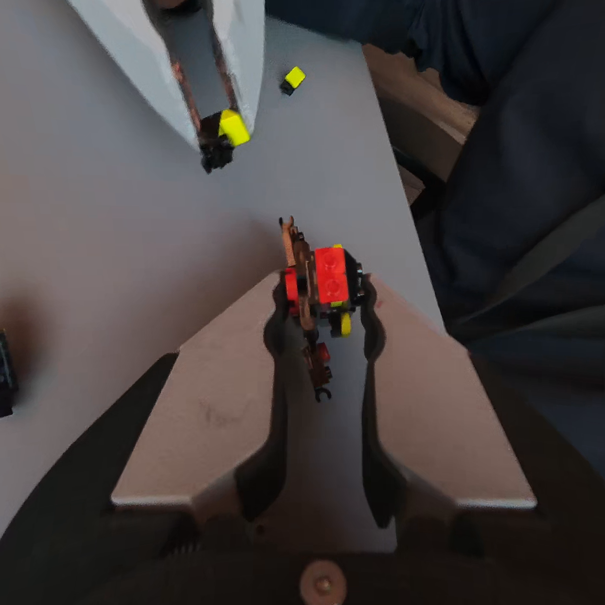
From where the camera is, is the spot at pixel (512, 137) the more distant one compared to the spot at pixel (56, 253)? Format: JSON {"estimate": true}
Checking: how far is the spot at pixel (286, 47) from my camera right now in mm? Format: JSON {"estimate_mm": 268}
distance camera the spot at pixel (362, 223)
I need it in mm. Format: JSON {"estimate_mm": 239}
